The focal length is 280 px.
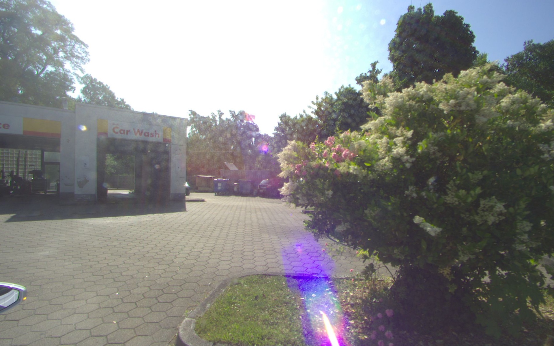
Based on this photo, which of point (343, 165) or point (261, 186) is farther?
point (261, 186)

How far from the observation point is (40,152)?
20.9 metres

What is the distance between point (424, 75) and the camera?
2294 millimetres

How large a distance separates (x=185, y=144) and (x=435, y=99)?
1546 cm

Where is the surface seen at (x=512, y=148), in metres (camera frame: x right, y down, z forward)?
(1.68, -0.21, 2.03)

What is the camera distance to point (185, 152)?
53.4 feet

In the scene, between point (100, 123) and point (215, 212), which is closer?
point (215, 212)

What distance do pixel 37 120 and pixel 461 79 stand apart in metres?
17.8

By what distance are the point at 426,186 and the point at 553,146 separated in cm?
87

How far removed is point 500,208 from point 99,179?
1712 cm

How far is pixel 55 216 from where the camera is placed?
27.3 feet

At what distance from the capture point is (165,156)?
61.0ft

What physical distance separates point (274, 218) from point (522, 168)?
7633 mm

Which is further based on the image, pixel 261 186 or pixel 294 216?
pixel 261 186

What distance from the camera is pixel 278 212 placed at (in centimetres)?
1074

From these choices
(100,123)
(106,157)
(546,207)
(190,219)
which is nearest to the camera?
(546,207)

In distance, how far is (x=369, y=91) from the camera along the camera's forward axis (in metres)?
3.07

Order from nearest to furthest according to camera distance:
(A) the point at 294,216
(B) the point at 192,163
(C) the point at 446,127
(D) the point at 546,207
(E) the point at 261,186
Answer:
(D) the point at 546,207 → (C) the point at 446,127 → (A) the point at 294,216 → (E) the point at 261,186 → (B) the point at 192,163

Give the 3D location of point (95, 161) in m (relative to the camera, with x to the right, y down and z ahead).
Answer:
(-8.78, -0.77, 13.71)

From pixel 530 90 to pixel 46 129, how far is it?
18131 mm

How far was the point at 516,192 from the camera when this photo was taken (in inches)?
74.7

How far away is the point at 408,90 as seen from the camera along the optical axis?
2324 mm

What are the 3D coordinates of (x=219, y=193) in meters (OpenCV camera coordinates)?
(-4.99, 1.22, 24.35)
